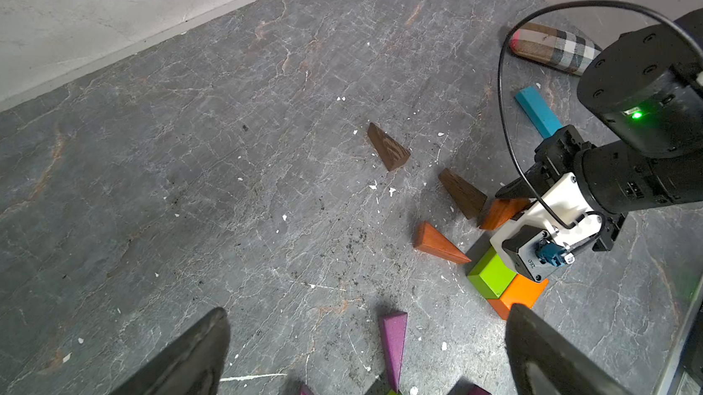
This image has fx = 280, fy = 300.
the orange brick seen at (x=523, y=291) L-R distance from jaws - 16.8 centimetres right.
gripper advance to level with the orange brick seen at (x=523, y=291) - 15.0 centimetres.
forward reach from fingertips to the green brick seen at (x=492, y=276) - 15.8 centimetres.
lateral move to align with the green brick seen at (x=492, y=276) - 13.6 centimetres right.
